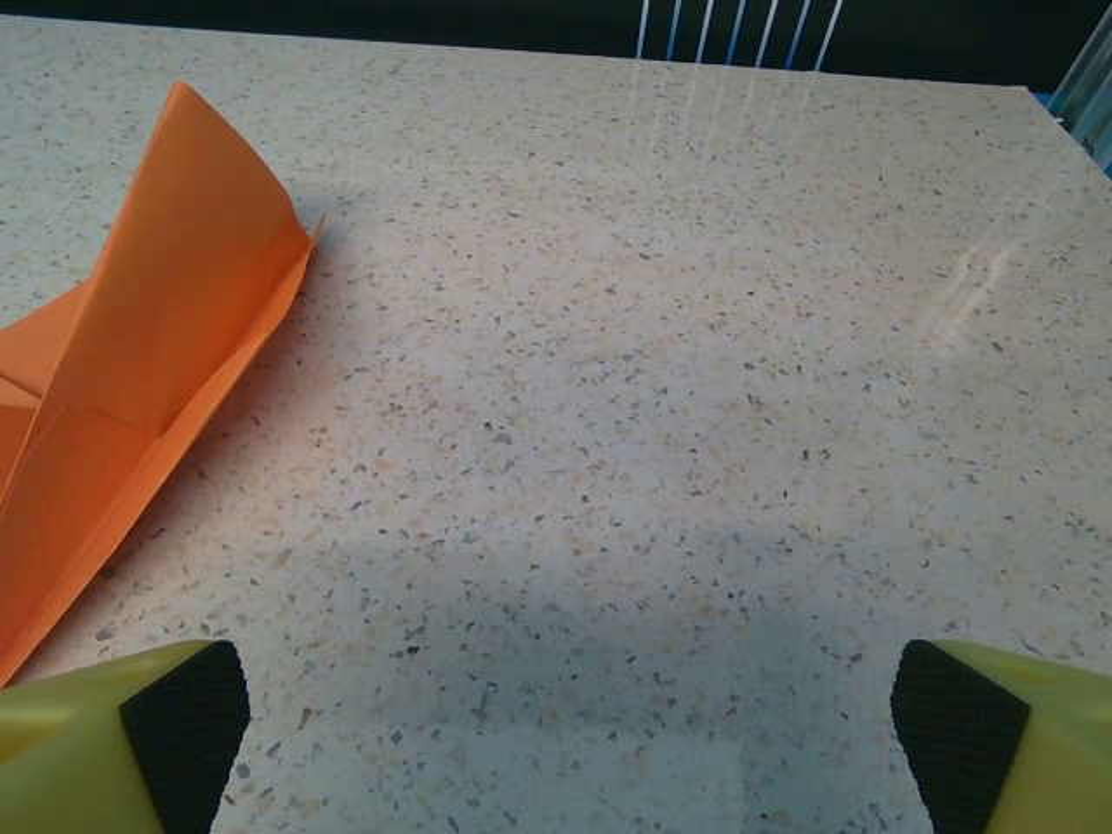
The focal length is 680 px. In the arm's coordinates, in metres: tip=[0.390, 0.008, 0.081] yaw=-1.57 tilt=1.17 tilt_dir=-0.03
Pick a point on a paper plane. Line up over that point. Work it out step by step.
Paper plane: pixel (148, 384)
Spot straight below the gripper: (542, 798)
Error right in the picture ≈ -0.113 m
Error up in the picture ≈ 0.096 m
Picture right, in the arm's axes = (cos(yaw), sin(yaw)) = (cos(-1.57), sin(-1.57)) = (0.001, -1.000)
Picture up, in the arm's axes = (-sin(yaw), cos(yaw)) = (1.000, 0.001)
Move = error right × picture right + error up × picture up = -0.113 × (0.001, -1.000) + 0.096 × (1.000, 0.001) = (0.096, 0.113) m
New position = tip + move = (0.390, 0.008) + (0.096, 0.113) = (0.486, 0.121) m
Length of the move = √(0.096² + 0.113²) = 0.148 m
Lined up before moving (within 0.02 m)? 0.148 ≥ 0.02, so no
